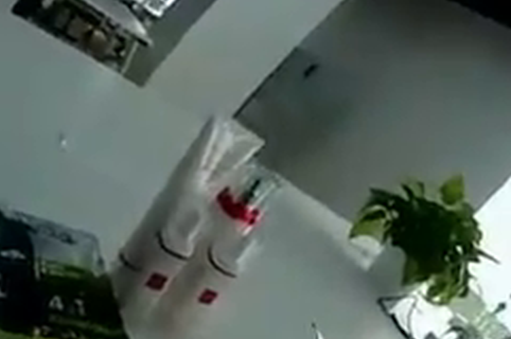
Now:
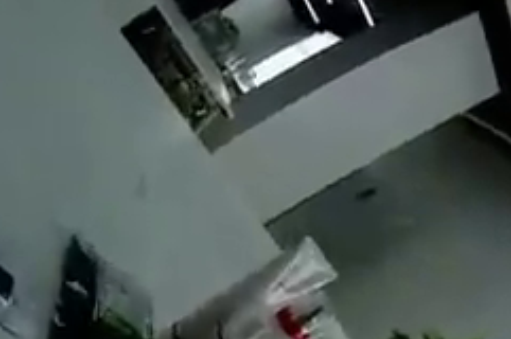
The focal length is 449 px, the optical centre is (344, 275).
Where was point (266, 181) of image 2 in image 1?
[206, 91]
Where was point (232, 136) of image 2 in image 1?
[157, 62]
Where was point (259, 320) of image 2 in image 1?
[195, 212]
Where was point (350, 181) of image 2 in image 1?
[292, 62]
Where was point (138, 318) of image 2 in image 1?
[87, 259]
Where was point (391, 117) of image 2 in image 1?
out of view
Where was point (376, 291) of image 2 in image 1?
[349, 160]
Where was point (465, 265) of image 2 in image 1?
[428, 110]
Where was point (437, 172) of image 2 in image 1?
[373, 28]
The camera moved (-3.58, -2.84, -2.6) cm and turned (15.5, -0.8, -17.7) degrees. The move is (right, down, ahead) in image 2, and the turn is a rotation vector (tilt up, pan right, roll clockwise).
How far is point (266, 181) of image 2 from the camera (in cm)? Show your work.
In image 1: (206, 91)
Lens distortion: too large to triangulate
Depth ~ 288.4 cm
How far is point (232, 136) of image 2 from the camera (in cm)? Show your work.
In image 1: (157, 62)
Lens distortion: too large to triangulate
Depth ~ 264.5 cm
